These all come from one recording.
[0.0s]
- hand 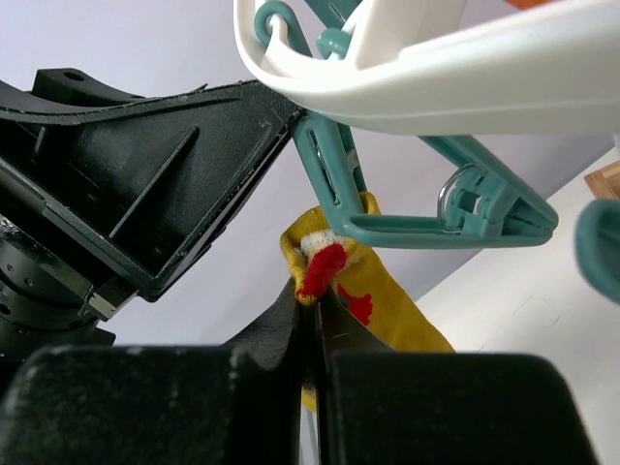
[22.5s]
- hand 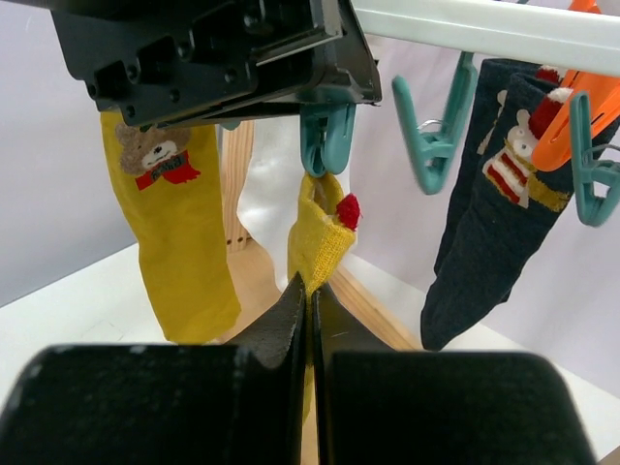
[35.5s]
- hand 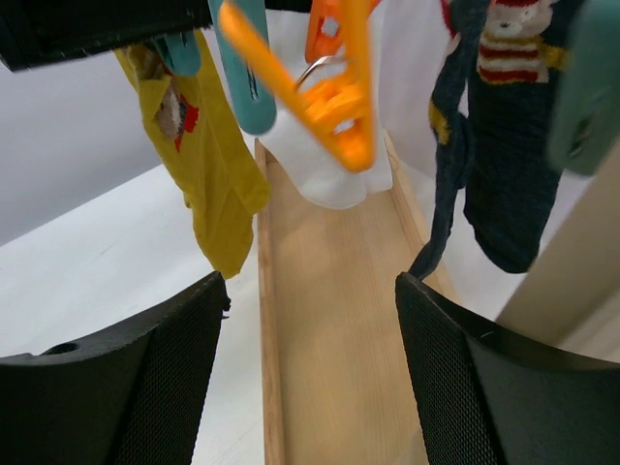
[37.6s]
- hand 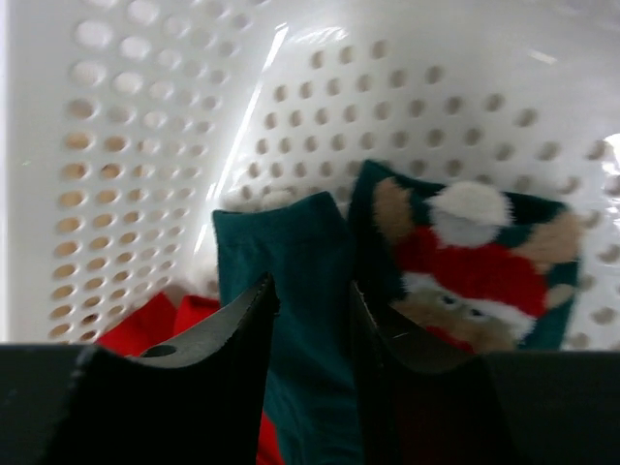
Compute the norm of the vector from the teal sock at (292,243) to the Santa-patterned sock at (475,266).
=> 6.7 cm
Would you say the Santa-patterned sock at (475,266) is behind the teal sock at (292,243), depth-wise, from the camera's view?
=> no
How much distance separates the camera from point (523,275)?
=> 11.1 cm
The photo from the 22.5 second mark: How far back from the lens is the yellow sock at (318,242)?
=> 14.1 cm
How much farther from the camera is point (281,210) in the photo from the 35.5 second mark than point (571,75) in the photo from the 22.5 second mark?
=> 38.2 cm
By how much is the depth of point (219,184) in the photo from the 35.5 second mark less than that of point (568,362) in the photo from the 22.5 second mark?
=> 30.2 cm
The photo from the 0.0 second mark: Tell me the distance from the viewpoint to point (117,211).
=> 13.5 cm
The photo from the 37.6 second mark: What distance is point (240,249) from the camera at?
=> 16.2 cm
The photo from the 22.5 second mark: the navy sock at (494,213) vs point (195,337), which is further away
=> point (195,337)
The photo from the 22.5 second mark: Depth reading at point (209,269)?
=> 35.3 cm
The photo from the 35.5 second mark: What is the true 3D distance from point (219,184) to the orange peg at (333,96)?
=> 19.3 cm
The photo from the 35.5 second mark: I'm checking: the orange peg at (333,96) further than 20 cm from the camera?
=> no
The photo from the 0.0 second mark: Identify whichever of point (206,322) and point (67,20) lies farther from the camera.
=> point (206,322)
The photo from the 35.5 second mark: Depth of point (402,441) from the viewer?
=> 38.8 cm
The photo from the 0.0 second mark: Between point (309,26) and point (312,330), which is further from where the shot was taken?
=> point (309,26)
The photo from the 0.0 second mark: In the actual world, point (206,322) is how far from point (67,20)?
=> 43.9 cm
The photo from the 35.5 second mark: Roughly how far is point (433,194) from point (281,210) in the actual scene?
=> 26.2 cm
